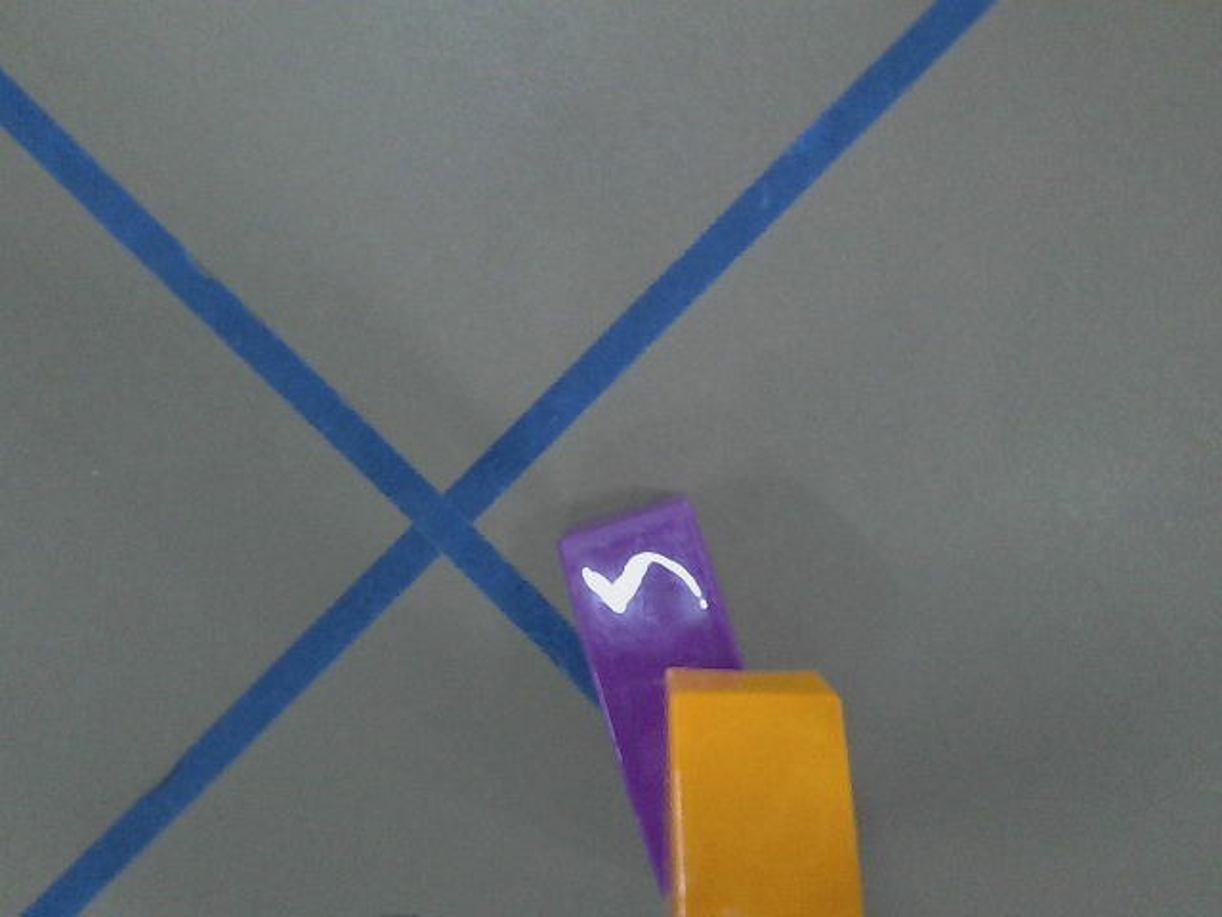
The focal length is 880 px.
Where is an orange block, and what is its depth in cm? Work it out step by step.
Location: (760, 791)
Endpoints: (671, 795), (851, 790)
Span in the image = √((851 - 671)² + (795 - 790)²) = 180 px
Real span ≈ 2.9 cm
Depth = focal length · real span / span in the image = 880 · 2.9 / 180 = 14.2 cm
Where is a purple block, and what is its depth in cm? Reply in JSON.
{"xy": [638, 572], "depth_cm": 19.0}
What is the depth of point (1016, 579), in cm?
21.1
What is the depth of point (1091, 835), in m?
0.21
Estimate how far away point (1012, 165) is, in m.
0.21
